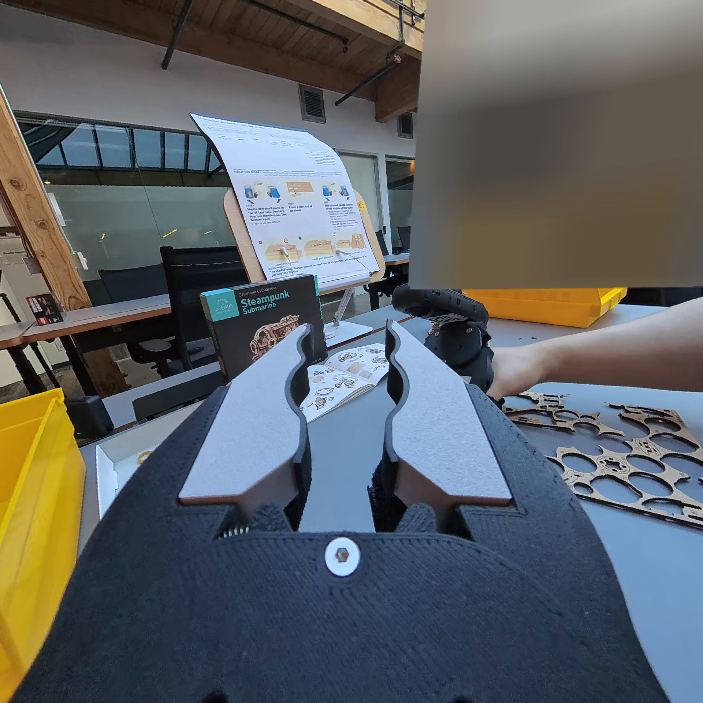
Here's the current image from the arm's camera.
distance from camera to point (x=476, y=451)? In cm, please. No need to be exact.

around 7 cm

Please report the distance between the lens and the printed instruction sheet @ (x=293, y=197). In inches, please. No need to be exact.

around 24 in

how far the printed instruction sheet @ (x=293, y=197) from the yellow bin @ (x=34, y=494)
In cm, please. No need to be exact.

around 59 cm

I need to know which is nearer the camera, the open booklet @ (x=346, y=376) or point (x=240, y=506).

point (x=240, y=506)

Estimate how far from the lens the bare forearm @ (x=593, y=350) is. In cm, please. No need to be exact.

around 31 cm

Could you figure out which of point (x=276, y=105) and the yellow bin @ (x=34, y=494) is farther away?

point (x=276, y=105)

